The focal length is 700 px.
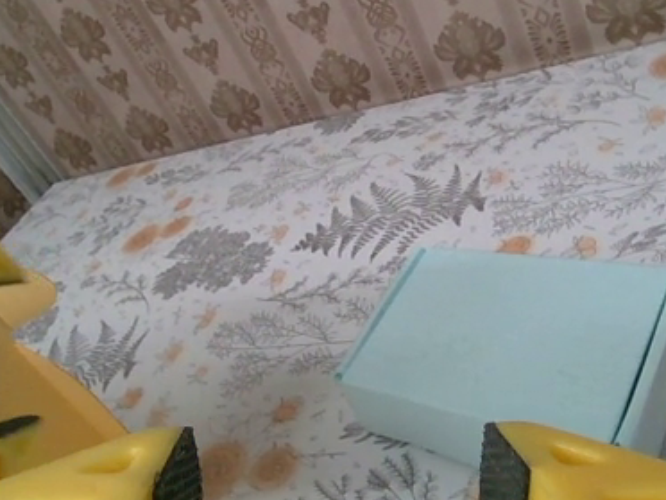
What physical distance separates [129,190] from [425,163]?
386 mm

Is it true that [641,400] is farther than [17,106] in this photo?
No

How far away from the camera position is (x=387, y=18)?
64.9 cm

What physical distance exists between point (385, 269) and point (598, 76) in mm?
242

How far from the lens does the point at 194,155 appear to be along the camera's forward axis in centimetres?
79.6

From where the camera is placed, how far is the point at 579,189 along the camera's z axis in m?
0.463

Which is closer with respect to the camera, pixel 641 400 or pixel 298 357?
pixel 641 400

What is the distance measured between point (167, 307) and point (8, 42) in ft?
1.562

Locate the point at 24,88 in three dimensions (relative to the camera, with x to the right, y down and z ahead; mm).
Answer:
(-399, -208, 884)

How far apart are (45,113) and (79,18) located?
17.8 centimetres

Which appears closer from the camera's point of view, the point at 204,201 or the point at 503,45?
the point at 503,45

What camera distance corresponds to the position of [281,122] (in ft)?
2.572

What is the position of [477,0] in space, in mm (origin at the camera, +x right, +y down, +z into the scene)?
(129, -222, 608)

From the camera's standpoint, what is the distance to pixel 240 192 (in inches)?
26.50

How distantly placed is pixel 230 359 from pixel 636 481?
0.434 metres

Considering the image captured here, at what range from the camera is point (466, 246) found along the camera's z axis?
0.471 m

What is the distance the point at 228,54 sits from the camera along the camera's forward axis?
29.16 inches

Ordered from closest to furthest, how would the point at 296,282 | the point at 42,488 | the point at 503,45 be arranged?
1. the point at 42,488
2. the point at 296,282
3. the point at 503,45

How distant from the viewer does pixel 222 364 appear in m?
0.493

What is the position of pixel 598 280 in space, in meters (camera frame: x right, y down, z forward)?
(0.129, 0.014, 0.341)

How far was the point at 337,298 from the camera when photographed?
0.491 metres

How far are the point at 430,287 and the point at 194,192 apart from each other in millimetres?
390

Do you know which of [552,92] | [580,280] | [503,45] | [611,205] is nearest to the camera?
[580,280]
